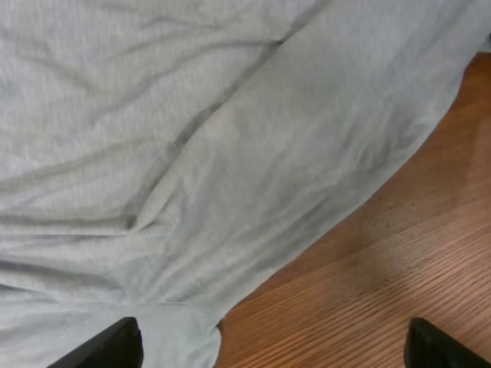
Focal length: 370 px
### With a tolerance of 3.2 cm, is the gripper pointed at the cloth near (156, 136)?
no

### Give the depth of the cloth near (156, 136) relative to the camera.
24.3 cm

